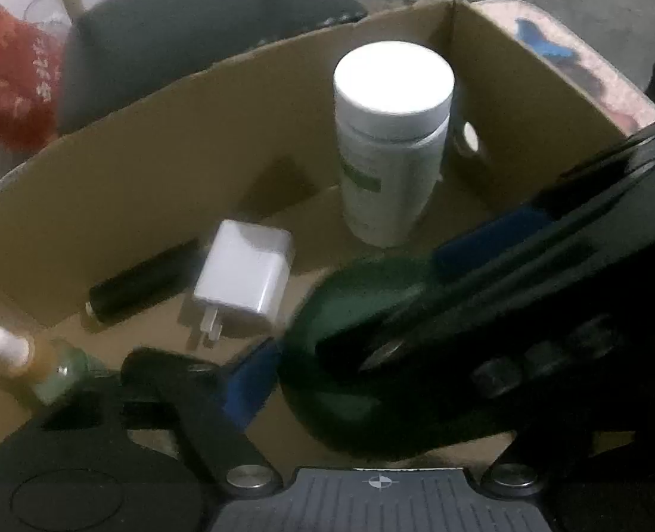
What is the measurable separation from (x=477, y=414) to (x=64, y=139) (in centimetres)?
19.0

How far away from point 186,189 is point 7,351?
0.12 meters

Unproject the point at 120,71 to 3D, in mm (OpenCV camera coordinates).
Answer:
(-253, -224, 453)

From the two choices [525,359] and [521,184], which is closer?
[525,359]

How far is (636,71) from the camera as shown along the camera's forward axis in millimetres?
1021

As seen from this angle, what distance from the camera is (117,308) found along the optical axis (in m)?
0.23

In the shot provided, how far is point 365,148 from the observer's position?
0.609 feet

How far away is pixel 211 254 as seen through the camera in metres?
0.23

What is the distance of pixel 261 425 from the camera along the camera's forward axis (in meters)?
0.21

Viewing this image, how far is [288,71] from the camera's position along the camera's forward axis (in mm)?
196

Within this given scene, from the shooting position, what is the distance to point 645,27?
45.18 inches

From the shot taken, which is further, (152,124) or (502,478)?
(152,124)

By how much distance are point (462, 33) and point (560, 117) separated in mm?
74

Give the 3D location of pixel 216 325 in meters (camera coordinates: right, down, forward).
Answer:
(-0.060, 0.032, 0.232)

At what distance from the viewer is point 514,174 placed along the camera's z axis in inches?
8.77

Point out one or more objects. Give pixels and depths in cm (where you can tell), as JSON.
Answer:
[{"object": "open cardboard box", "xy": [154, 182], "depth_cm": 20.8}, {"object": "black cylinder", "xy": [137, 287], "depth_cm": 23.4}, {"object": "red bag", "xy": [3, 75]}, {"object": "black-seated chair", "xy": [201, 22], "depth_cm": 48.3}, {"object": "white charger", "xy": [243, 280], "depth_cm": 22.1}, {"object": "small green dropper bottle", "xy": [43, 361], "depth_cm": 16.0}]

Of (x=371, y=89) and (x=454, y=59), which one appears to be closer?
(x=371, y=89)

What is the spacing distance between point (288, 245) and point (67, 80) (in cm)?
45.2
